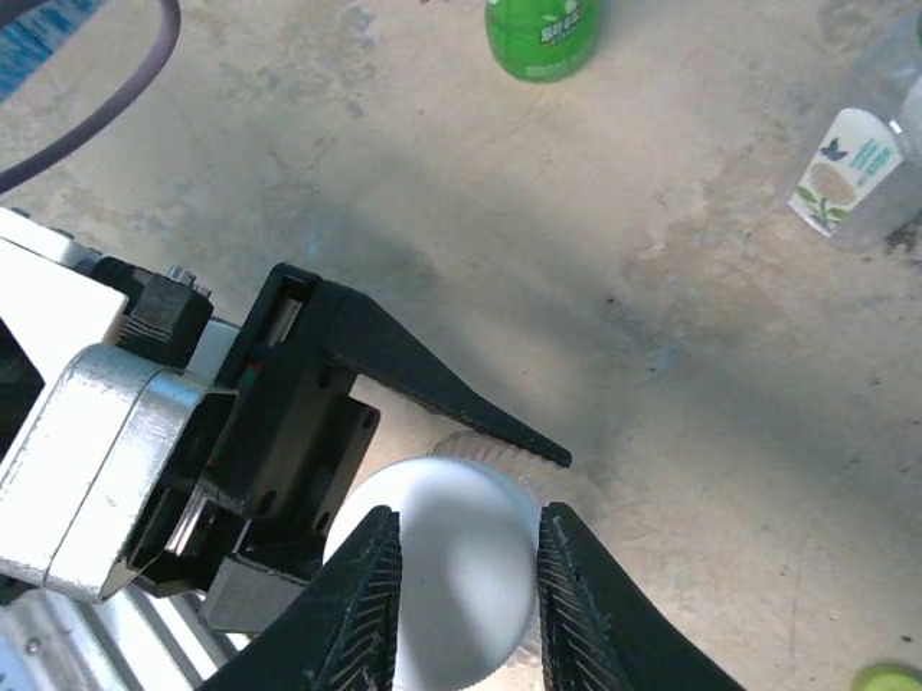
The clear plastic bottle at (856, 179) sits 0.244 metres from the camera.
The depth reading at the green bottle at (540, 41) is 0.326 metres.
